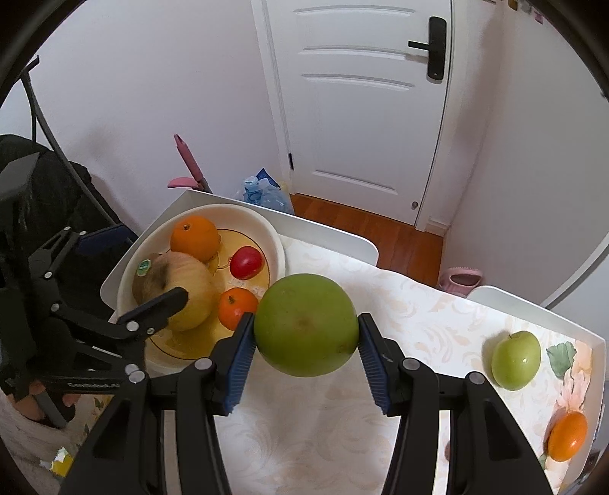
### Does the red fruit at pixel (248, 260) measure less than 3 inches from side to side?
yes

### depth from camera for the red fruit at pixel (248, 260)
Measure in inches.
8.6

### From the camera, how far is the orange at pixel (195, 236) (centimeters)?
22.2

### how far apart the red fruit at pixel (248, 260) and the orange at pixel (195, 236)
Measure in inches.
2.5

